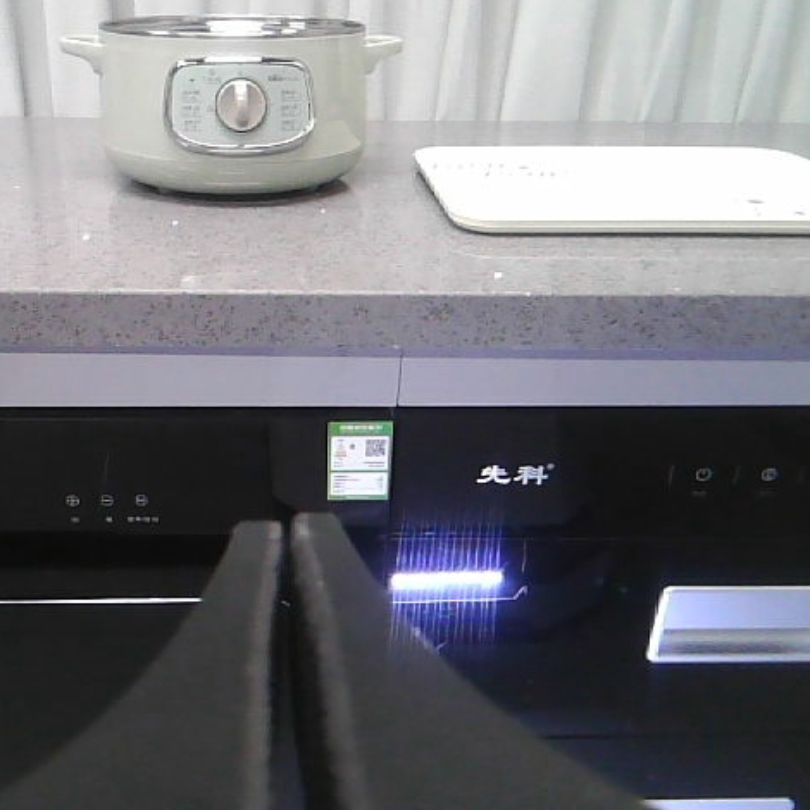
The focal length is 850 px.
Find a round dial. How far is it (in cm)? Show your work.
Location: (240, 99)
Endpoints: (241, 78), (241, 131)
Apparent size = 131 − 78 = 53 px
Physical size ≈ 4.0 cm
Depth = focal length × physical size / apparent size = 850 × 4.0 / 53 = 64.2 cm
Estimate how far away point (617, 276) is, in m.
0.564
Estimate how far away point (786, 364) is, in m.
0.563
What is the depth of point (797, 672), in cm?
68.9
